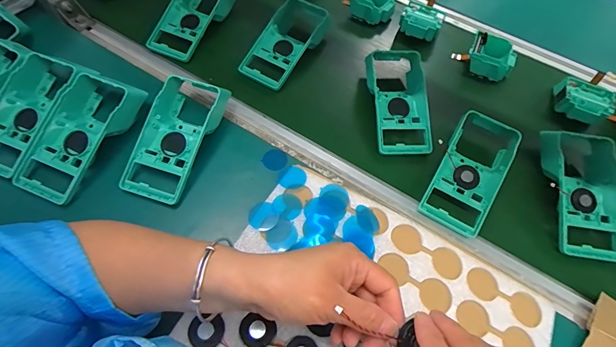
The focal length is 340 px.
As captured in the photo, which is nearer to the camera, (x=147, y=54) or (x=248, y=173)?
(x=248, y=173)

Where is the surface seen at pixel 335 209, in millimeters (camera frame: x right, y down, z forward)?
(31, 41, 393)

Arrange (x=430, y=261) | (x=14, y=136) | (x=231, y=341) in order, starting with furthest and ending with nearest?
1. (x=14, y=136)
2. (x=430, y=261)
3. (x=231, y=341)

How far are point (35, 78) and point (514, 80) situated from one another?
0.781m

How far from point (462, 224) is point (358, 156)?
189mm

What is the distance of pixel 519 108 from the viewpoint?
60.0cm

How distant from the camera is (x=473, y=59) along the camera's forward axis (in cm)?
60.3

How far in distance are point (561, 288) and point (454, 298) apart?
18.0 cm

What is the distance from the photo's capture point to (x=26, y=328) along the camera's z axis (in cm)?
23.3

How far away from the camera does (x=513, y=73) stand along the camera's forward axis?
24.31 inches

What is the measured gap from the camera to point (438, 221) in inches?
17.98

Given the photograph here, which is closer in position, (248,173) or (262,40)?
(248,173)

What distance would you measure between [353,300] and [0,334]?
0.228 meters

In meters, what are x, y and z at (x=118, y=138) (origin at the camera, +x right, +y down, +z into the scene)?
(-0.271, -0.051, 0.491)

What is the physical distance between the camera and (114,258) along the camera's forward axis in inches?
10.88

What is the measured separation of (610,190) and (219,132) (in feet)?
1.838

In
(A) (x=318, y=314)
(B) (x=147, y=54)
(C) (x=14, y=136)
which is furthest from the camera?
(B) (x=147, y=54)

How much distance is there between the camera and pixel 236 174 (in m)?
0.479

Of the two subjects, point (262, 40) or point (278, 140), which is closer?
point (278, 140)

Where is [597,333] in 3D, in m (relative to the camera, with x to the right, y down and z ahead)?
(0.327, 0.180, 0.388)

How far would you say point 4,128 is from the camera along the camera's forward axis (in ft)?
1.553

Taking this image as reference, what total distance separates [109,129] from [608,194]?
691 millimetres

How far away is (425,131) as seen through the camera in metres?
0.524
